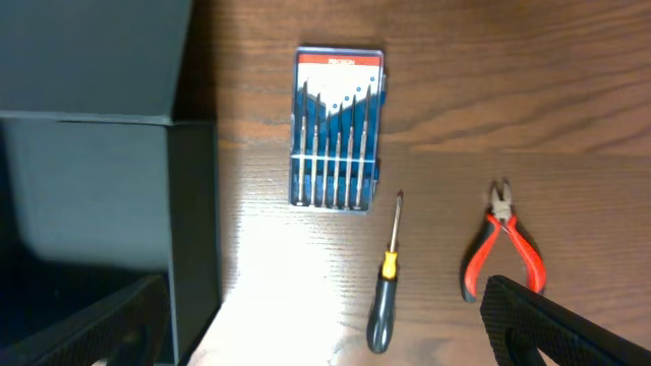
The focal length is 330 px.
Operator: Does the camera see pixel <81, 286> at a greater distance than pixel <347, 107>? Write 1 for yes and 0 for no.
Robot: 1
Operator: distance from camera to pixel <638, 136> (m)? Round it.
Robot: Estimated at 0.27 m.
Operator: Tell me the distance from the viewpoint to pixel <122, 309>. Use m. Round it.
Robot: Roughly 0.07 m.
